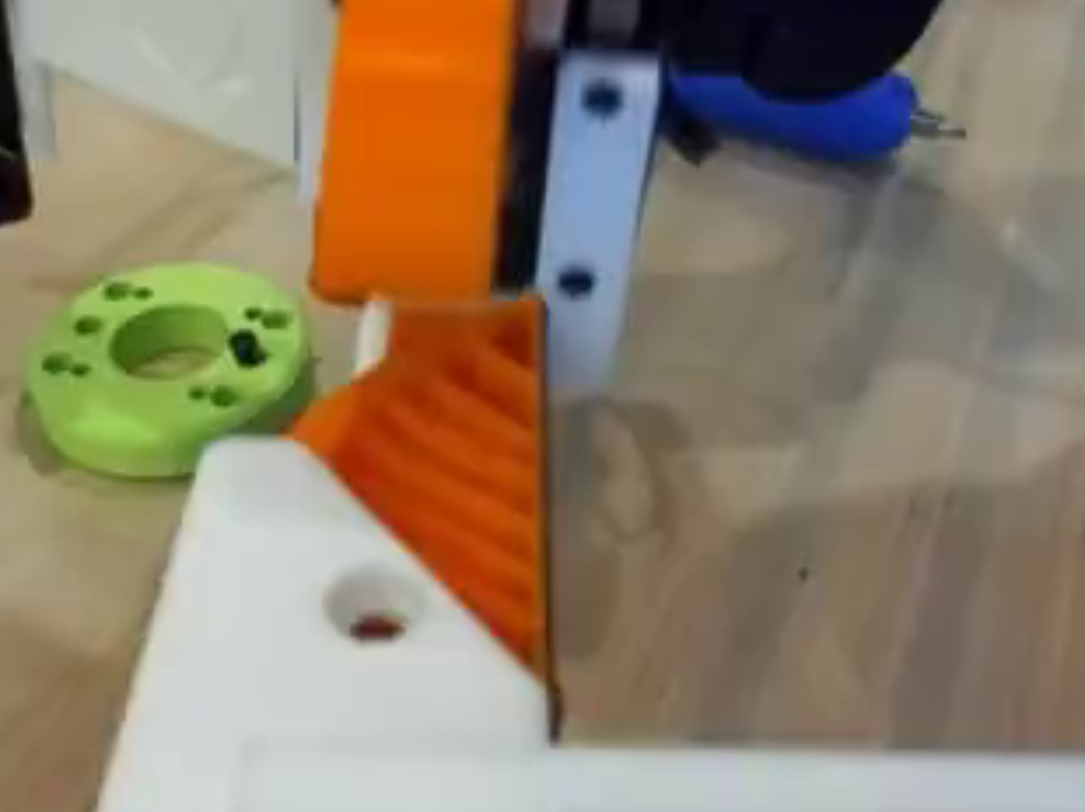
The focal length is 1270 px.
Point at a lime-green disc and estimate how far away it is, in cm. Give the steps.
Position in the image: (169, 362)
Edge pixels: (42, 427), (295, 305)
Size in pixels = √((295 − 42)² + (427 − 305)²) = 281 px
Real size ≈ 8.7 cm
Depth = focal length × real size ÷ size in pixels = 1270 × 8.7 ÷ 281 = 39.3 cm
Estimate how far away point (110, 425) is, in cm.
38.0
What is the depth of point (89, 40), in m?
0.280
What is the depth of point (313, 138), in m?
0.240
